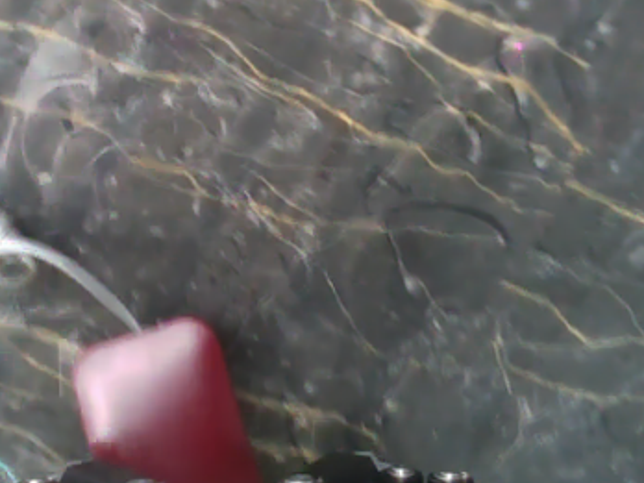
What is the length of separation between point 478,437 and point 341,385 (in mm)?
56

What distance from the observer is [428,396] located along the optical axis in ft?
0.986

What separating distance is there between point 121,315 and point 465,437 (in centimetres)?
13.4

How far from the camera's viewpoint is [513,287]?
298 mm

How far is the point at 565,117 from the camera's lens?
28.7cm

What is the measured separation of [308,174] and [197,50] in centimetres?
5.3

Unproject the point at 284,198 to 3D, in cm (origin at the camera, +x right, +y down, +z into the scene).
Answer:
(-1.2, -1.4, 27.1)

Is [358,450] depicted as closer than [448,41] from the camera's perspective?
No

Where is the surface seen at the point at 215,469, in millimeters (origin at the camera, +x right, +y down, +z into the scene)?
(-33, 70, 255)

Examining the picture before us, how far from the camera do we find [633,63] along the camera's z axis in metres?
0.288

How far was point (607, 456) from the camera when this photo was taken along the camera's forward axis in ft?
1.061

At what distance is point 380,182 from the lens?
0.277 metres

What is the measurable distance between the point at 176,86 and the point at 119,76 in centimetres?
1.8

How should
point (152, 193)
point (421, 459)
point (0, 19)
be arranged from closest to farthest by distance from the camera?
point (0, 19)
point (152, 193)
point (421, 459)

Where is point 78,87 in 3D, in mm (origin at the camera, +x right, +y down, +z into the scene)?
(-74, -47, 247)

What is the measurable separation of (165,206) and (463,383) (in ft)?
0.405

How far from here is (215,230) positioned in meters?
0.268

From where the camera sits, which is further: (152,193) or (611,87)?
(611,87)

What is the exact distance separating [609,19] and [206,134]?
13.6cm

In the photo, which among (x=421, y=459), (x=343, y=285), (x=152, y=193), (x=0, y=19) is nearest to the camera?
(x=0, y=19)

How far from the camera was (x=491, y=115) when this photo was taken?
0.281 m

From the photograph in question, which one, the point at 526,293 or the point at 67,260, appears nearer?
the point at 67,260

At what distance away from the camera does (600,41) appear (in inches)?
11.16
